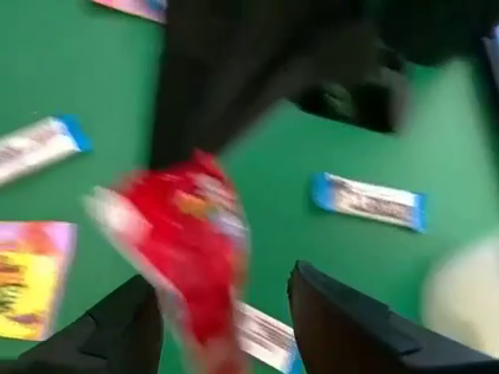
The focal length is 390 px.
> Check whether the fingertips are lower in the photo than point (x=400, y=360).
no
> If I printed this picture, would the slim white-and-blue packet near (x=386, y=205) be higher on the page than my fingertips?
yes
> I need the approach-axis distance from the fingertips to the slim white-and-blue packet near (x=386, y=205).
19.7 cm
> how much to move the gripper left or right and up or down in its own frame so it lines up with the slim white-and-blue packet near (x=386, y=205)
right 14.4 cm; down 4.7 cm
